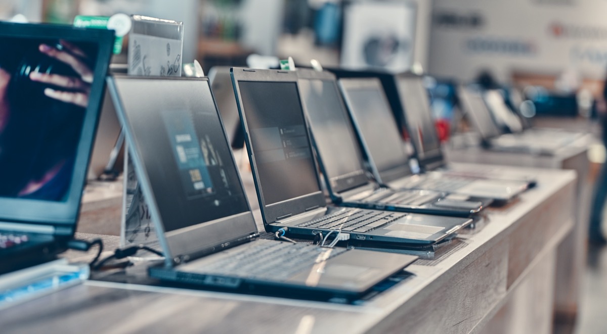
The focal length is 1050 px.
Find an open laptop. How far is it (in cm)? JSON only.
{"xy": [219, 203], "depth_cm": 141.1}
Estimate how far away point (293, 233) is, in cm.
154.6
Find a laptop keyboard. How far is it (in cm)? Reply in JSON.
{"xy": [270, 260], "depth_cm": 132.2}
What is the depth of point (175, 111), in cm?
139.1
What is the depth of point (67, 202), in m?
1.335
